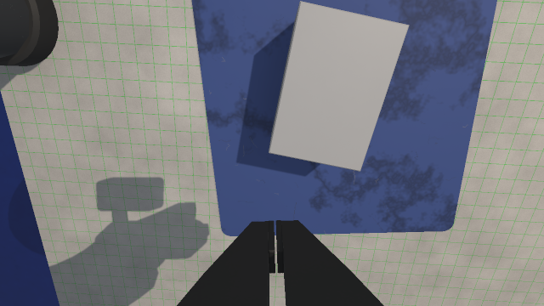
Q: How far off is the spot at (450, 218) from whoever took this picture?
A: 274 mm.
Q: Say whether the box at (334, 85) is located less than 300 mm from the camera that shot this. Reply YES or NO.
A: YES.
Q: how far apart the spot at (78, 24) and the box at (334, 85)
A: 237 mm.
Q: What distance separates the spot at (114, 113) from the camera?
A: 252 mm.
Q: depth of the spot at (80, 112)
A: 253 mm.
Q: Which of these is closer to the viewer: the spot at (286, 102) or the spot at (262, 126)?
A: The spot at (286, 102).
